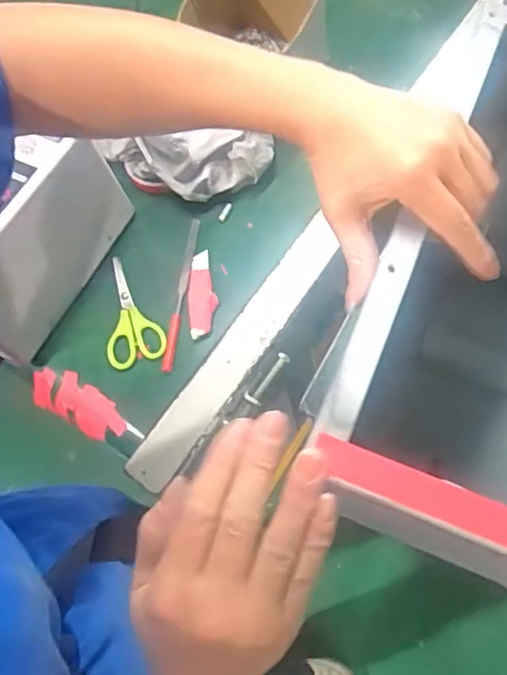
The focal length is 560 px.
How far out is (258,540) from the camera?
245mm

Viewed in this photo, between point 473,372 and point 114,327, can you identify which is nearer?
point 473,372

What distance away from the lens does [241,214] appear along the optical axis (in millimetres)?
645

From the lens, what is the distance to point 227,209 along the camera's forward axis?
0.650 m

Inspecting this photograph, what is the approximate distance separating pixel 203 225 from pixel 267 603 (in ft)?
1.541

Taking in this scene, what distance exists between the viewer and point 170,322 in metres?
0.611

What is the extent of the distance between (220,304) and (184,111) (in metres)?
0.318

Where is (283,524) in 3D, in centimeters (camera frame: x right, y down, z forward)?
(1.5, 7.6, 24.1)

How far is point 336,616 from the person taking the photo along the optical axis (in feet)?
3.942

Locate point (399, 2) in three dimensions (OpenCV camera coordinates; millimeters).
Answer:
(227, -516, 800)

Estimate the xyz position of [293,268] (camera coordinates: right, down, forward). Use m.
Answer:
(0.048, -0.079, 0.610)

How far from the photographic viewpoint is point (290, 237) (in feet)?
2.042

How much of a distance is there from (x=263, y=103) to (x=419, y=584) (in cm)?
115.1

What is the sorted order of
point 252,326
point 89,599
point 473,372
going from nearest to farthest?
1. point 89,599
2. point 473,372
3. point 252,326

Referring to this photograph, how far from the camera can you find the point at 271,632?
9.83 inches

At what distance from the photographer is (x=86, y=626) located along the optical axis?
41.6 centimetres

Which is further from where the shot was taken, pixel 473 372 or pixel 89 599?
pixel 473 372

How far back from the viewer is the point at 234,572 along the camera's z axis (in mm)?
247

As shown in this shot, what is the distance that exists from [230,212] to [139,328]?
0.166 metres

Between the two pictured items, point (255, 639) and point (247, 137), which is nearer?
point (255, 639)

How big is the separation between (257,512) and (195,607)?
0.045 meters

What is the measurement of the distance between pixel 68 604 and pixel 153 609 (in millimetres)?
185

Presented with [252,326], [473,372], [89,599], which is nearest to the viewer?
[89,599]
